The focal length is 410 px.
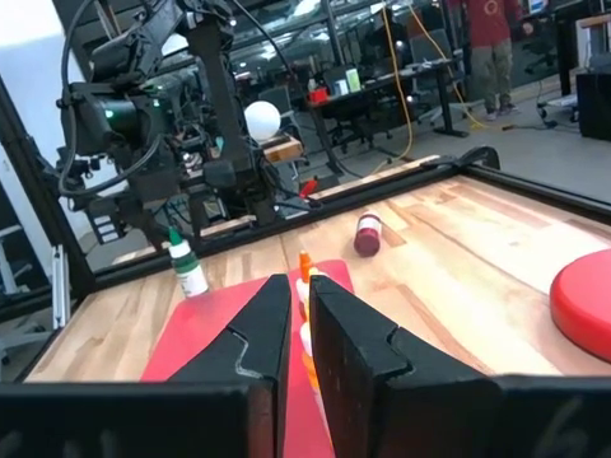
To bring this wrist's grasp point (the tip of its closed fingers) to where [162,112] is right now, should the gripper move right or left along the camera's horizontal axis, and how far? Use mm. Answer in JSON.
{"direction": "left", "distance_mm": 179}

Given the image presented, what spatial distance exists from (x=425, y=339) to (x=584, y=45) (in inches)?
181.10

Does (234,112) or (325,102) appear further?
(325,102)

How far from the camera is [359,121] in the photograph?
4626 mm

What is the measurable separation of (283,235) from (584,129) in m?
3.692

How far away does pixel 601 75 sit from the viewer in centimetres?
322.3

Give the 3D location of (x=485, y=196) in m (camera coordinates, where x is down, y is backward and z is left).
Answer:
(-0.050, -0.658, -0.272)

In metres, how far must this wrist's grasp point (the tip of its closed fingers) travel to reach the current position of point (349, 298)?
0.020

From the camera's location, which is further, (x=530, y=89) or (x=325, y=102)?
(x=530, y=89)

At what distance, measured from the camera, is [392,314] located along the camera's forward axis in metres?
0.434

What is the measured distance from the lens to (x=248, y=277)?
620mm

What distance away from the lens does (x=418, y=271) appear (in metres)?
0.504

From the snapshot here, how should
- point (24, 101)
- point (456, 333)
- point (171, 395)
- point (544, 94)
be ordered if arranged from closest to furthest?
point (171, 395), point (456, 333), point (24, 101), point (544, 94)

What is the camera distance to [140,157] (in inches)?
18.91

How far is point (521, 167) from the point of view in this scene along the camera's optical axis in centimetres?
328.0

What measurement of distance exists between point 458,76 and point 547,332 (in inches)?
191.81

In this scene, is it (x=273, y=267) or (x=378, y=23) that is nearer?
(x=273, y=267)

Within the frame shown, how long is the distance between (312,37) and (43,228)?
14.659 feet

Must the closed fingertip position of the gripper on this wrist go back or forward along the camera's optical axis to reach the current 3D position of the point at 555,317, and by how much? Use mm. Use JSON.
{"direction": "forward", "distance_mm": 250}

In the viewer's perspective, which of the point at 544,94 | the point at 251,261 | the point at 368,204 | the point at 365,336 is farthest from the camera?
the point at 544,94

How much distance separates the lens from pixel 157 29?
53.7 centimetres

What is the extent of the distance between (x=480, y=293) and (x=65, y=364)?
510 mm

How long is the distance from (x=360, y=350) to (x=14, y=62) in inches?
159.50

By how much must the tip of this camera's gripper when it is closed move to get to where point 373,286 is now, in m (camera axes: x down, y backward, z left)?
(0.050, -0.386, -0.078)

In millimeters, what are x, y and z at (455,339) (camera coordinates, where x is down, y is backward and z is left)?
(97, -378, -130)

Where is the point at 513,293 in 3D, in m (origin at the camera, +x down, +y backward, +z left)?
(0.062, -0.418, -0.199)

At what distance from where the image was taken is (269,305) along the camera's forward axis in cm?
8.5
